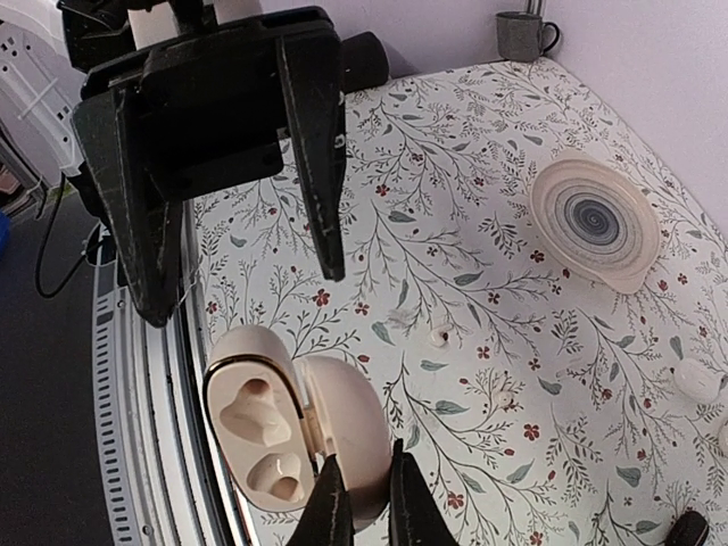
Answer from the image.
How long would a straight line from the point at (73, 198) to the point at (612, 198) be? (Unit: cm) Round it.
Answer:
86 cm
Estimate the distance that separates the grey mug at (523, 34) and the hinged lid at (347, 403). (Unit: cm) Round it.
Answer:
75 cm
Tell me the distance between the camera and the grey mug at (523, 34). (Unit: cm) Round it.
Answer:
59 cm
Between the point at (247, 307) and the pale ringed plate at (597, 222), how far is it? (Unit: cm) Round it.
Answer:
43 cm
